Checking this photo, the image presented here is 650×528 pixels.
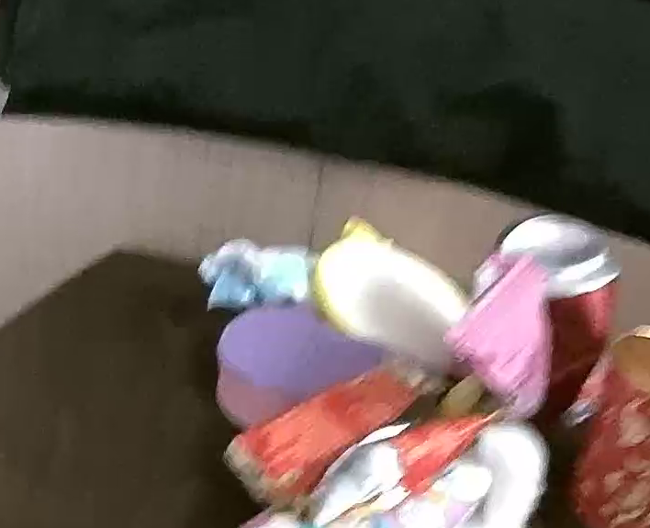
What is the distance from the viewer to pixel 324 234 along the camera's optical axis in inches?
15.48

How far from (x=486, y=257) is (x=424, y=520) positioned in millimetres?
217

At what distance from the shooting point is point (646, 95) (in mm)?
287

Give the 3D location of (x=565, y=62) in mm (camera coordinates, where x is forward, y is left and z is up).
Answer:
(295, -132, 124)

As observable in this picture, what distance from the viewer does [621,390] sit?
19.1 centimetres

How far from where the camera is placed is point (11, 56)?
0.404 m

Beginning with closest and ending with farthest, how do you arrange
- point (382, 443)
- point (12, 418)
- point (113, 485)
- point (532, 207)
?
point (382, 443) → point (113, 485) → point (12, 418) → point (532, 207)

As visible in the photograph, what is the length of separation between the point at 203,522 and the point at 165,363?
0.370ft

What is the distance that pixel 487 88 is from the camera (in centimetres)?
31.0

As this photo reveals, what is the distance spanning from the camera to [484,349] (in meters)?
0.180

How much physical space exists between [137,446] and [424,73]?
9.91 inches

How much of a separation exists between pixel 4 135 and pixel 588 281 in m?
0.486

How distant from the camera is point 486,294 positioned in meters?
0.193

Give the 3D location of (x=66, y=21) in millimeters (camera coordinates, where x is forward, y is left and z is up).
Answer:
(381, 202, 198)

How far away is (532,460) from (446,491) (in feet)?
0.165

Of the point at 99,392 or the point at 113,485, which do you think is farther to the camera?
the point at 99,392

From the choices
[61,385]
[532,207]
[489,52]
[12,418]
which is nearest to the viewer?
[12,418]

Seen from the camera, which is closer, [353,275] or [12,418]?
[12,418]

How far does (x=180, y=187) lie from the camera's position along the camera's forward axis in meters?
0.416

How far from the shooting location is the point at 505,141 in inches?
12.69

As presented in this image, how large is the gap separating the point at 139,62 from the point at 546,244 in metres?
0.301

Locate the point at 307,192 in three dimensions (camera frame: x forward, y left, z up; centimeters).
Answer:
(38.8, 1.3, 5.0)

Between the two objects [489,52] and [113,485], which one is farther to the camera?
[489,52]
